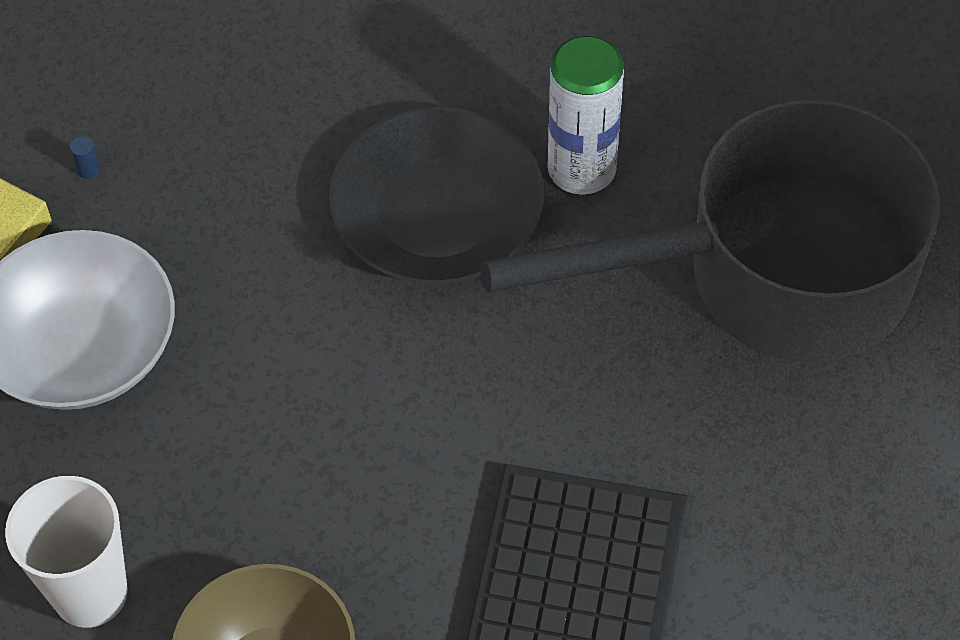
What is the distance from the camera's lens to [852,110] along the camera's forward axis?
152.8cm

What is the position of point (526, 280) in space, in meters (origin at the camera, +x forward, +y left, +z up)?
(1.433, -0.032, 0.027)

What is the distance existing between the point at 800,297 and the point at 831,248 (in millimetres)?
136

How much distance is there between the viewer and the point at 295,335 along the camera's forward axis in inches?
60.79

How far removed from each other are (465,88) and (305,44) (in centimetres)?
13.7

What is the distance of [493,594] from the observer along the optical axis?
1.416m

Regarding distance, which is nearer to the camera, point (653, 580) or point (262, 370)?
point (653, 580)

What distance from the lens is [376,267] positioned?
154.7cm

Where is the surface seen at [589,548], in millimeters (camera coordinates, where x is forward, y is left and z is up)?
(1433, -75, -156)

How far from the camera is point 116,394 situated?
1.471m

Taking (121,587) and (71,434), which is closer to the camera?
(121,587)

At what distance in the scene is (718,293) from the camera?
1514mm

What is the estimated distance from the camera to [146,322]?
153.6 cm

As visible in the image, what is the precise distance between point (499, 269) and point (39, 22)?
1.664 ft

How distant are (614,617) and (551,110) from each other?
380 millimetres

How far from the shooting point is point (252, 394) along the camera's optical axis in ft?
4.982
